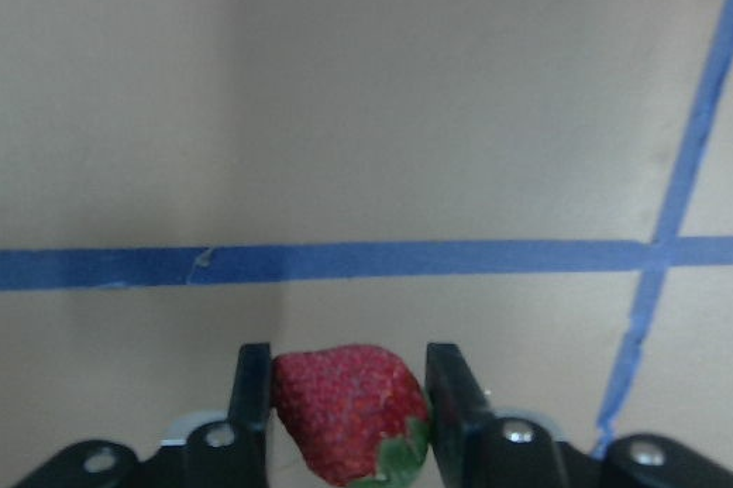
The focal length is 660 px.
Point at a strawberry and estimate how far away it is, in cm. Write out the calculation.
Position in the image: (350, 404)
Endpoints: (282, 420), (427, 420)
Apparent span = 427 - 282 = 145 px
Physical span ≈ 3.2 cm
Distance from the camera = focal length · physical span / apparent span = 660 · 3.2 / 145 = 14.6 cm
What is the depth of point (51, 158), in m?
0.147
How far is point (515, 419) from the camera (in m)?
0.118
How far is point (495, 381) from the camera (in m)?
0.203
